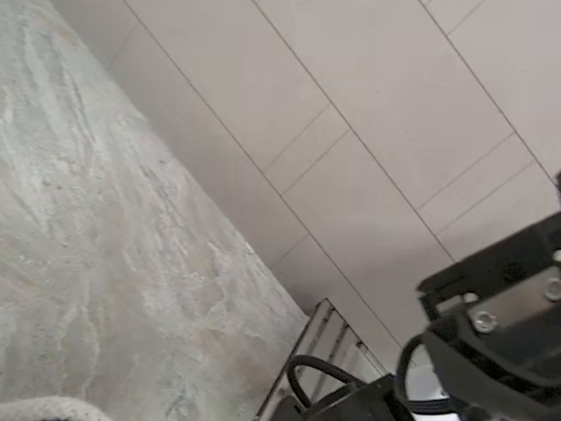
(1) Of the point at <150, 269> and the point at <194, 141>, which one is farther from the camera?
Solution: point at <194, 141>
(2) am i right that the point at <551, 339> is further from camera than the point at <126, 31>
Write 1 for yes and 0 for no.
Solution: 0
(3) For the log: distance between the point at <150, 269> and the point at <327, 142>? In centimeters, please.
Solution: 29.0
